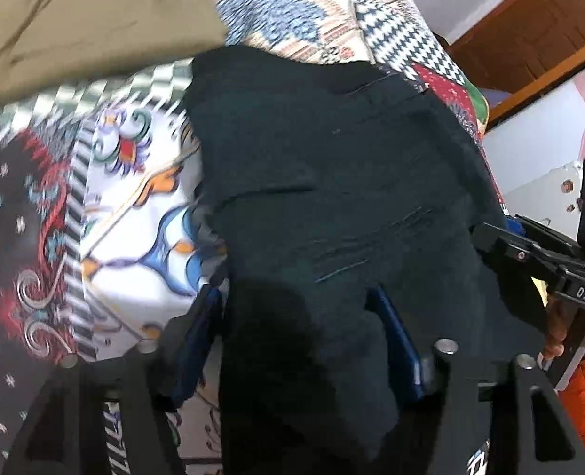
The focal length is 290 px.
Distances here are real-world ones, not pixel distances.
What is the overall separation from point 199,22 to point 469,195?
0.257 m

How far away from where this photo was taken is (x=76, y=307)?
4.40 inches

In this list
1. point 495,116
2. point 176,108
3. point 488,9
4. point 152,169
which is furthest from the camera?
point 488,9

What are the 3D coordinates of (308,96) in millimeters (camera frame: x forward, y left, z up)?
(162, -9, 86)

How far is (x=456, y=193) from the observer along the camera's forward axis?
0.181 m

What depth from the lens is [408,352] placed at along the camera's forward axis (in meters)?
0.074

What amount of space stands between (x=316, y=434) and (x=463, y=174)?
195 mm

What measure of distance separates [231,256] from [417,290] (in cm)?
9.9

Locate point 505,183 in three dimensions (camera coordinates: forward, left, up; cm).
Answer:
(113.5, -105.7, 25.1)

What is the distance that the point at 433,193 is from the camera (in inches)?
6.81

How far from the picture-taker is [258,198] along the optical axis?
0.427ft

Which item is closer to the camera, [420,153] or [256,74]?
[256,74]

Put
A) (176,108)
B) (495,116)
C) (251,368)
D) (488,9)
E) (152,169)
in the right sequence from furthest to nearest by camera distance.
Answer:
(488,9)
(495,116)
(176,108)
(152,169)
(251,368)

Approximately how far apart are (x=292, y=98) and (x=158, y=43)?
122 millimetres

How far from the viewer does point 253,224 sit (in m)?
0.128

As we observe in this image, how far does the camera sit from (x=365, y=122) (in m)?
0.173

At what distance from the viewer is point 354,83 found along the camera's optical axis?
7.11 inches

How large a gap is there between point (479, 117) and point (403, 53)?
0.693 feet

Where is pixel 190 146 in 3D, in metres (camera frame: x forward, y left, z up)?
(0.163, 0.063, 0.055)

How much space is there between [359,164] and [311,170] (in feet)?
0.110

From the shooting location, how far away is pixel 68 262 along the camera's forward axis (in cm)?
11.4

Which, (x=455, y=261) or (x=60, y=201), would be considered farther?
(x=455, y=261)

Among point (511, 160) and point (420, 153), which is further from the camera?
point (511, 160)
